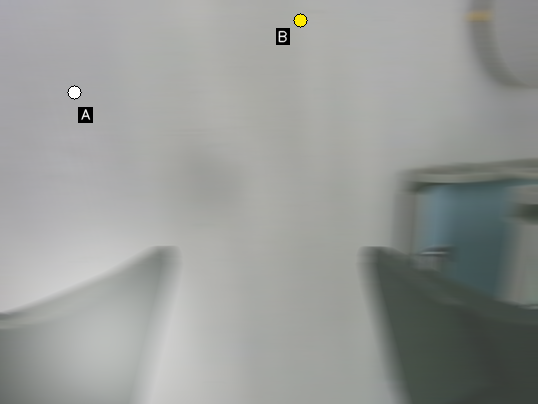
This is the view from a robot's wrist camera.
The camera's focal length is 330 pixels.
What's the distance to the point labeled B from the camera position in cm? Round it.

26 cm

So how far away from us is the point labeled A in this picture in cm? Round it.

22 cm

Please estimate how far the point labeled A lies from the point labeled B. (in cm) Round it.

17 cm

